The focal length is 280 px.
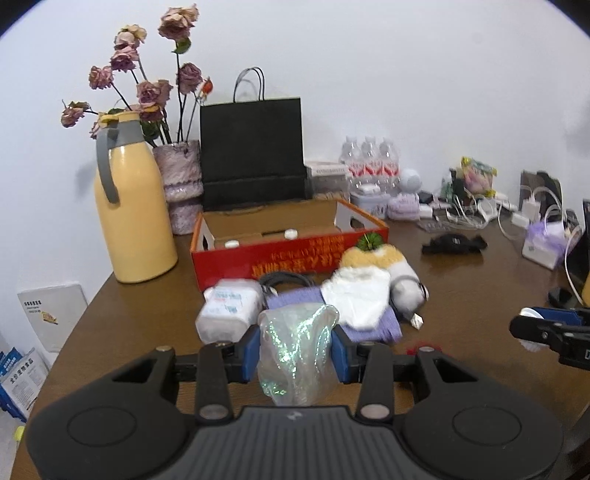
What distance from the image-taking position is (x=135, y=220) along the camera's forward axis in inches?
16.16

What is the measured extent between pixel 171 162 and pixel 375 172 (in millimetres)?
561

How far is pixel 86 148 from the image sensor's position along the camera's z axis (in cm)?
59.0

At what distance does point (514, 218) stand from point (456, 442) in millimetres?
975

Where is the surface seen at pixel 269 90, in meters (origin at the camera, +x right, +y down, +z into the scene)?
(-0.071, -0.486, 0.638)

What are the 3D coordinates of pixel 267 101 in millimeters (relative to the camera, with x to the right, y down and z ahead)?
(-66, -396, 567)

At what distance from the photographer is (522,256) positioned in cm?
48.3

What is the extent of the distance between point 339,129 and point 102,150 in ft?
2.058

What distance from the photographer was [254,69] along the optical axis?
59.0 cm

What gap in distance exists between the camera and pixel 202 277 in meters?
0.405

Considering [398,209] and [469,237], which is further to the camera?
[398,209]

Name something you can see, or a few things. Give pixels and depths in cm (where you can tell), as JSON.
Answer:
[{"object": "black paper bag", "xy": [253, 151], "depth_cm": 61.7}, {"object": "white plastic bottle", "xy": [231, 307], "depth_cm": 30.7}, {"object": "crumpled clear iridescent plastic bag", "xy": [295, 351]}, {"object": "open red cardboard box", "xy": [288, 247], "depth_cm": 42.0}, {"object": "yellow thermos jug", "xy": [133, 207], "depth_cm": 40.1}]

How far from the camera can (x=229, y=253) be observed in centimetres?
39.9

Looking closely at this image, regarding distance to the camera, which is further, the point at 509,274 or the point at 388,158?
the point at 388,158

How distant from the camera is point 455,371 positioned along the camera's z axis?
0.078 metres

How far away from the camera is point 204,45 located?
1.764 feet

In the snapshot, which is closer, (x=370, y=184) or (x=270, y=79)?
(x=270, y=79)

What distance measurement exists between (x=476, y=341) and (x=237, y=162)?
0.612 m
